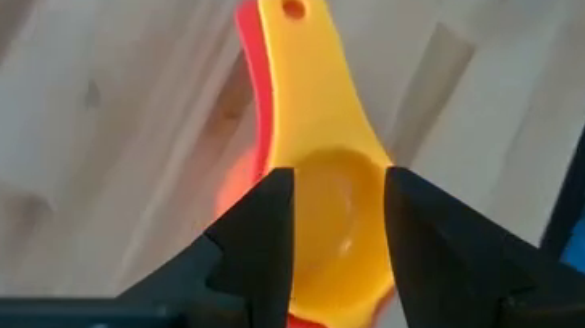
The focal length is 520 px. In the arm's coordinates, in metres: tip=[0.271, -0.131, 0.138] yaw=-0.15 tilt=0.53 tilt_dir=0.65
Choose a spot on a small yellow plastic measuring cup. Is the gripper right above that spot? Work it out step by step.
Small yellow plastic measuring cup: at (317, 132)
Where the gripper would land: (199, 150)
Gap right in the image ≈ 0.034 m
Gap up in the image ≈ 0.009 m
Image right, in the arm's axes = (cos(yaw), sin(yaw)) = (cos(-0.15), sin(-0.15)) = (0.989, -0.149)
Image up, in the arm's axes = (-sin(yaw), cos(yaw)) = (0.149, 0.989)
Move = gap right × image right + gap up × image up = 0.034 × (0.989, -0.149) + 0.009 × (0.149, 0.989) = (0.035, 0.004) m
Target = tip + move = (0.271, -0.131) + (0.035, 0.004) = (0.306, -0.127) m
Distance to move = √(0.035² + 0.004²) = 0.035 m
Lined up (within 0.02 m)? 0.035 ≥ 0.02, so no
